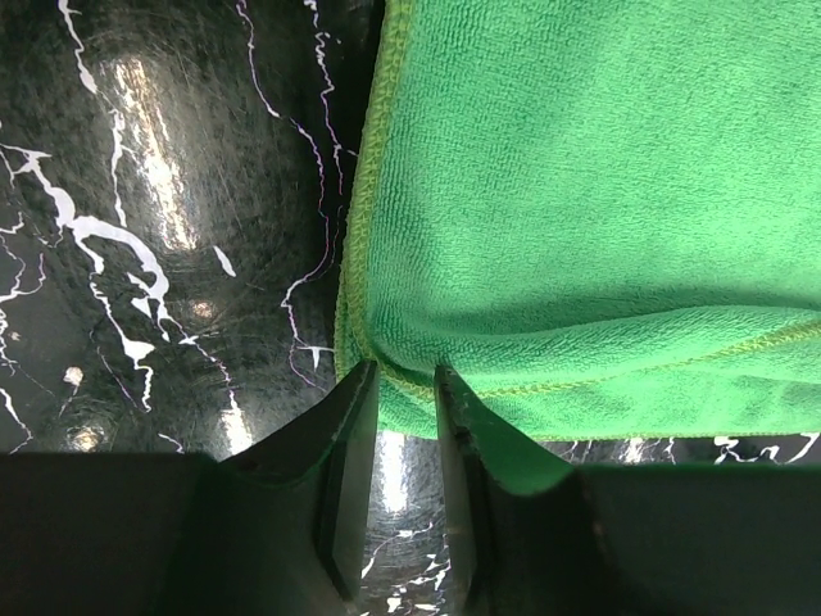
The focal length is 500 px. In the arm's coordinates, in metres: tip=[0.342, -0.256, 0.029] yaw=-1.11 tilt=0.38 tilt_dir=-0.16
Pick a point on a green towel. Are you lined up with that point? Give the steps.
Green towel: at (585, 218)
Going straight down, the gripper lands at: (400, 362)
Error right in the image ~ 0.054 m
Error up in the image ~ 0.042 m
Image right, in the arm's axes = (cos(yaw), sin(yaw)) = (cos(-1.11), sin(-1.11)) = (0.445, -0.896)
Image up, in the arm's axes = (-sin(yaw), cos(yaw)) = (0.896, 0.445)
Move = error right * image right + error up * image up = 0.054 * (0.445, -0.896) + 0.042 * (0.896, 0.445) = (0.062, -0.030) m
Goal = tip + move = (0.342, -0.256) + (0.062, -0.030) = (0.404, -0.286) m
Distance to move = sqrt(0.062**2 + (-0.030)**2) = 0.069 m
Lined up (within 0.02 m)? 0.069 >= 0.02, so no
